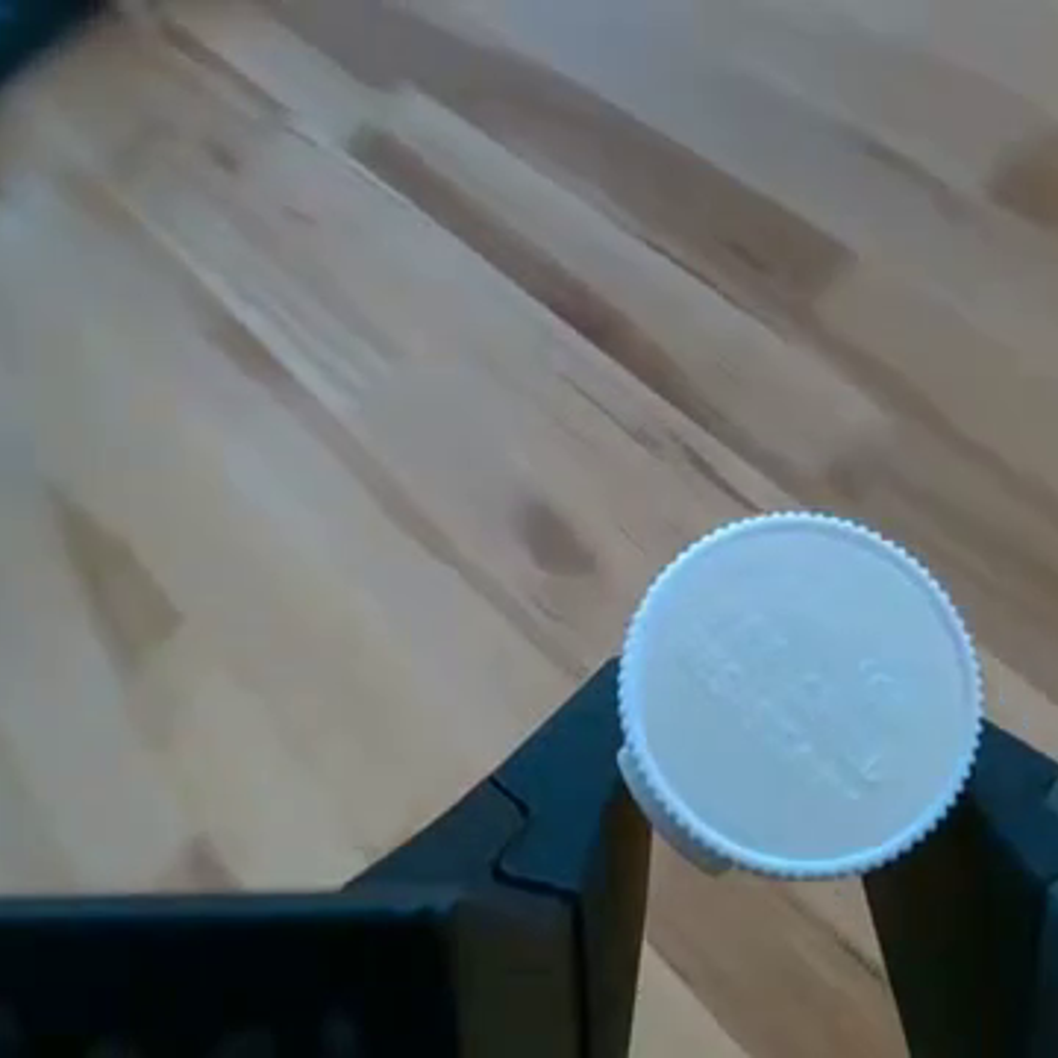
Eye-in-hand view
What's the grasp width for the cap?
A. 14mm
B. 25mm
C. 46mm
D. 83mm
B

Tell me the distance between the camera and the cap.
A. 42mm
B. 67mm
B

